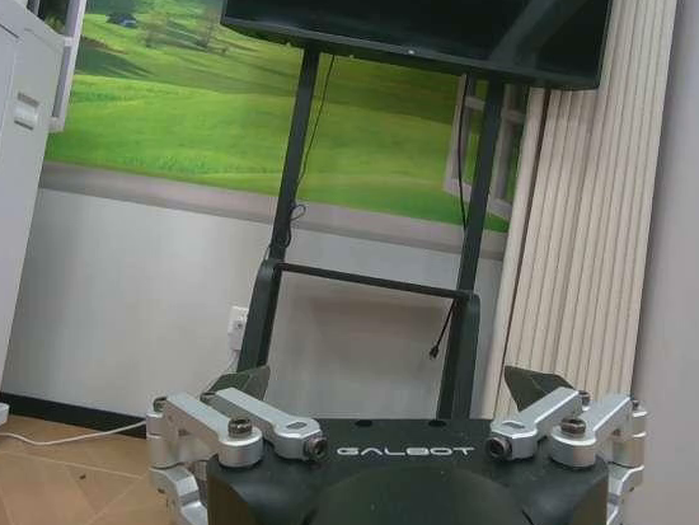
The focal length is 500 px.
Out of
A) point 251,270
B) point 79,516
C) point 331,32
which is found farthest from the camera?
point 251,270

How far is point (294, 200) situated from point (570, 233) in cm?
73.3

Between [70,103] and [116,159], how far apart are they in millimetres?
224

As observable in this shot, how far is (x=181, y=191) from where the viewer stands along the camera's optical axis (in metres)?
1.48

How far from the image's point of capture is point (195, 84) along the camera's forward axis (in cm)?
148.9

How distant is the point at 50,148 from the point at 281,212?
76.7 cm

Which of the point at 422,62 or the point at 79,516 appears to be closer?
the point at 79,516

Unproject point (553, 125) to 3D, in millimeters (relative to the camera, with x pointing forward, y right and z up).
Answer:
(1292, 539, 364)

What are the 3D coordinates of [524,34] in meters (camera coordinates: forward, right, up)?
(1.210, 0.433, 0.565)

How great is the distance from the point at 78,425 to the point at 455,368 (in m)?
1.11

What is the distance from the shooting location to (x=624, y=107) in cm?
127.1

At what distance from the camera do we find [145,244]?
1.49 m

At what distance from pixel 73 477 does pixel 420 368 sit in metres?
0.92

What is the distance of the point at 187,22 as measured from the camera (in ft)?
4.90

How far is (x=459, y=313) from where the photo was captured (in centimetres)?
130.8

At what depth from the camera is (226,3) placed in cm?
121.1

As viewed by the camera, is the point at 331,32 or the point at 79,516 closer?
the point at 79,516

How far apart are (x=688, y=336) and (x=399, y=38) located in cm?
98.1

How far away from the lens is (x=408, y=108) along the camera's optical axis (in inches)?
57.19

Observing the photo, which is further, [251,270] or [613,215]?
[251,270]

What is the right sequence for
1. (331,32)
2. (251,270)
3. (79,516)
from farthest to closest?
(251,270), (331,32), (79,516)

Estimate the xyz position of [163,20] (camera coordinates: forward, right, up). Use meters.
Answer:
(1.498, -0.561, 0.729)

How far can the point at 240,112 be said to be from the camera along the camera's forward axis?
1480mm
